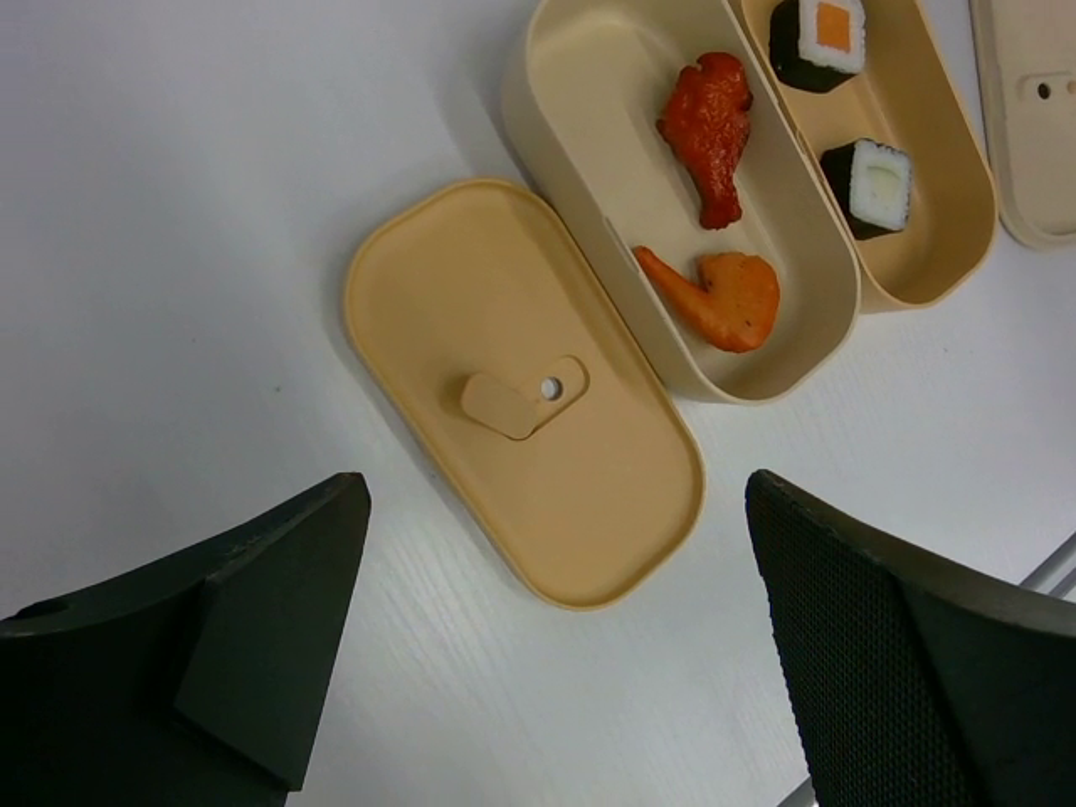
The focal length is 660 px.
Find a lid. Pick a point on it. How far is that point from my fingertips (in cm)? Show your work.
Where the fingertips would meet: at (550, 489), depth ≈ 14.9 cm
Lid: at (483, 323), depth ≈ 27.2 cm
Ahead = object depth − fingertip depth = 27.2 − 14.9 = 12.3 cm
Right of the fingertips ≈ -2.7 cm
Down from the fingertips ≈ -5.3 cm
Total distance = √(ahead² + right² + down²) = √(12.3² + (-2.7)² + (-5.3)²) = 13.7 cm
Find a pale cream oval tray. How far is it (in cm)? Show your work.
Position in the image: (596, 66)
Edge pixels: (579, 241), (791, 131)
Apparent size = √((791 − 579)² + (241 − 131)²) = 239 px
Actual size ≈ 10.6 cm
Distance = focal length × actual size / apparent size = 660 × 10.6 / 239 = 29.3 cm
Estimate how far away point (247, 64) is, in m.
0.243
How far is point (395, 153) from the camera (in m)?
0.263
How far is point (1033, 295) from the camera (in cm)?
40.3
